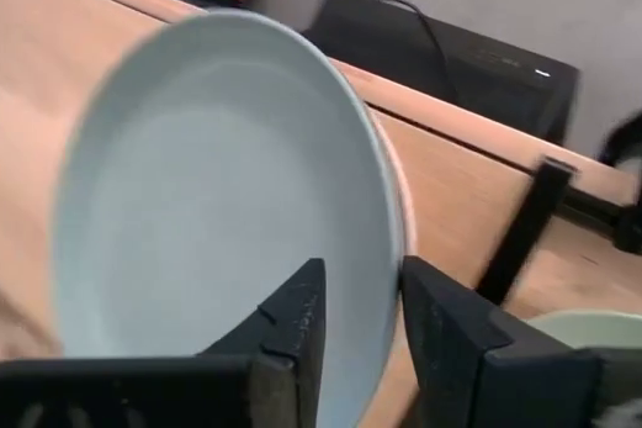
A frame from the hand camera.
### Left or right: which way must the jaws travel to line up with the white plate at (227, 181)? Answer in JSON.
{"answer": "left"}

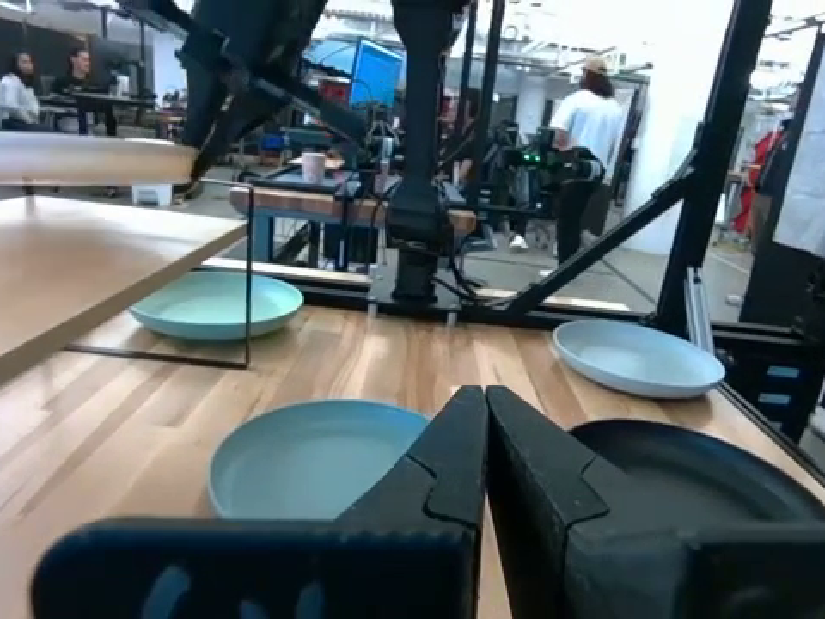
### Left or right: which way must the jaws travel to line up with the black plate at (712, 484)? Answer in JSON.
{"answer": "right"}

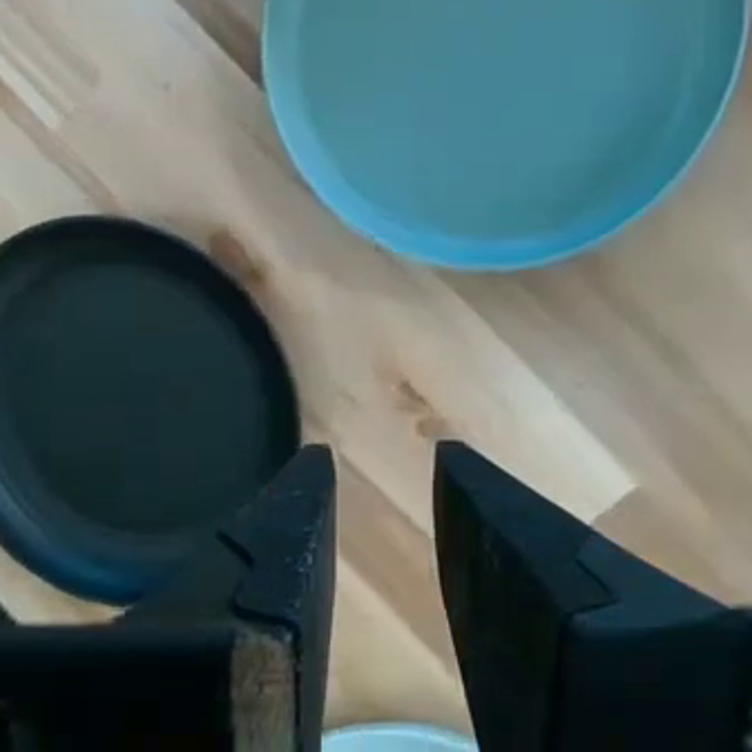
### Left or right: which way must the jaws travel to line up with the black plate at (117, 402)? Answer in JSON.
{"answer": "left"}

